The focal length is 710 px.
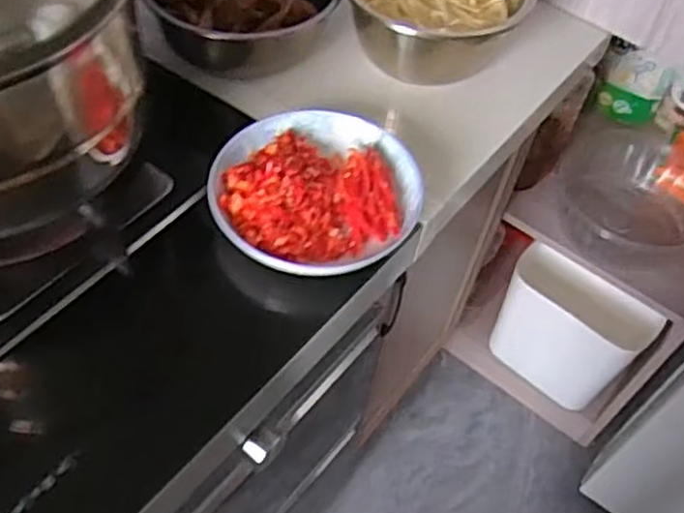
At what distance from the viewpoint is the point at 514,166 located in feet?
3.314

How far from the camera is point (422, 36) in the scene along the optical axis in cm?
71.5

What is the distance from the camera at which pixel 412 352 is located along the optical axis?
1198 mm

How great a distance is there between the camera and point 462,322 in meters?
1.426

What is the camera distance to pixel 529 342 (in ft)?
4.183

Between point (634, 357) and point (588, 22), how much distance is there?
22.87 inches

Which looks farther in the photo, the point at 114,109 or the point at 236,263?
the point at 236,263

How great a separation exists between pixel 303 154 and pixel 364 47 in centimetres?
19.4

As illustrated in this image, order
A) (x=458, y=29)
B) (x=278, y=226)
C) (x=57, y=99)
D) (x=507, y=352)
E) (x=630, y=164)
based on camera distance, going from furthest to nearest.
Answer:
(x=507, y=352) > (x=630, y=164) > (x=458, y=29) > (x=278, y=226) > (x=57, y=99)

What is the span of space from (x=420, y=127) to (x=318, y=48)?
13.8 cm

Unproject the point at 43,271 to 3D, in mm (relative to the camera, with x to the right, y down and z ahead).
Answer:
(-243, 12, 570)

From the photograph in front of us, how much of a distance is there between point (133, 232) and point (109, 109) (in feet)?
0.424

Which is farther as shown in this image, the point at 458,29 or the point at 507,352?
the point at 507,352

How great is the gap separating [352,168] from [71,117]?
24.0 centimetres

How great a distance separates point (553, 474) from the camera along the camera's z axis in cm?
132.1

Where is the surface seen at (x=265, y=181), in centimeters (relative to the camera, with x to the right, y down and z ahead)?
(-6.4, -6.2, 58.9)

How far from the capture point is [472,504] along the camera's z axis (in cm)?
128.9

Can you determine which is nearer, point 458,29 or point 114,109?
point 114,109

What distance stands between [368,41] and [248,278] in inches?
10.92

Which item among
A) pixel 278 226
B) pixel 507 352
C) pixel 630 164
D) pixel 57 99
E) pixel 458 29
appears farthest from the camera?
pixel 507 352

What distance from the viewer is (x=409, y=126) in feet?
2.580

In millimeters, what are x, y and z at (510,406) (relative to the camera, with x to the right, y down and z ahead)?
(333, 296, 1437)

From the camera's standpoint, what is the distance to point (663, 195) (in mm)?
1137
